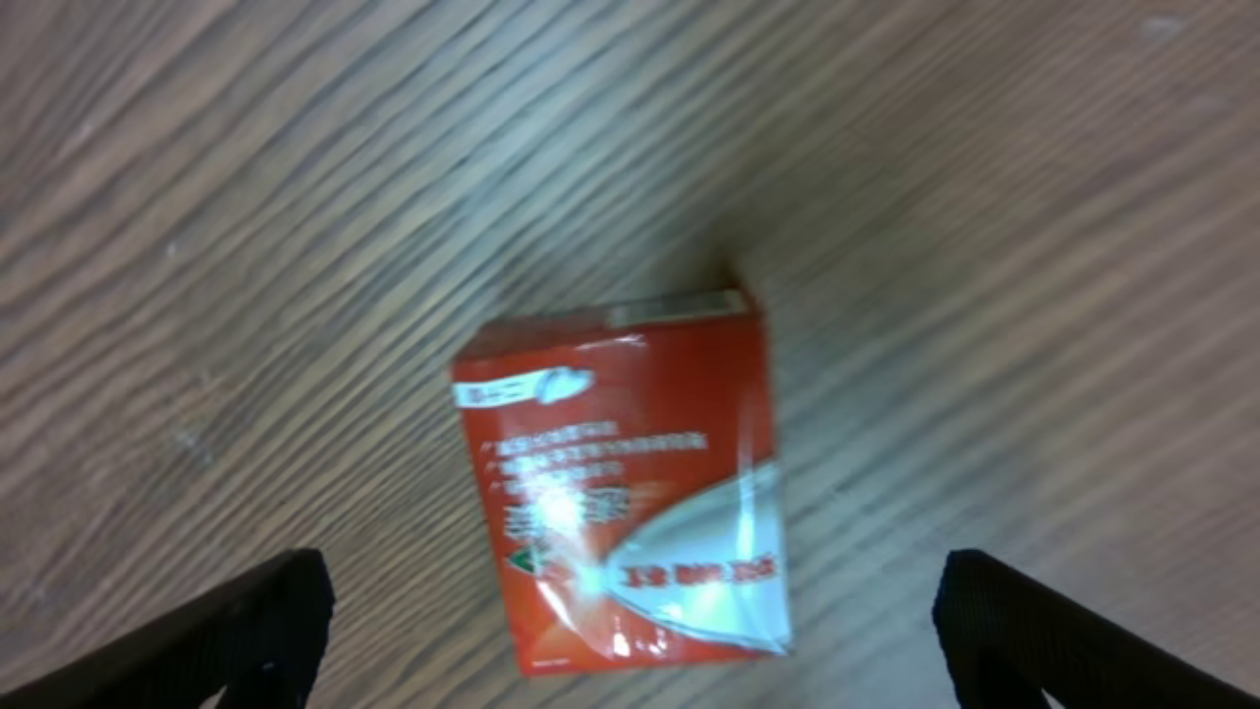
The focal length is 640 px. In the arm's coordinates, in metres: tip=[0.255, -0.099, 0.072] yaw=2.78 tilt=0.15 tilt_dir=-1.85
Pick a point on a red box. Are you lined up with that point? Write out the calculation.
Red box: pixel (615, 394)
Where the gripper would land: (627, 444)
Error right in the image ≈ -0.002 m
Error up in the image ≈ 0.012 m
Image right, in the arm's axes = (cos(yaw), sin(yaw)) = (cos(2.78), sin(2.78)) = (-0.935, 0.354)
Image up, in the arm's axes = (-sin(yaw), cos(yaw)) = (-0.354, -0.935)
Move = error right · image right + error up · image up = -0.002 · (-0.935, 0.354) + 0.012 · (-0.354, -0.935) = (-0.002, -0.012) m
Target = tip + move = (0.255, -0.099) + (-0.002, -0.012) = (0.253, -0.111) m
Length of the move = √((-0.002)² + (-0.012)²) = 0.012 m
Lined up (within 0.02 m)? 0.012 < 0.02, so yes
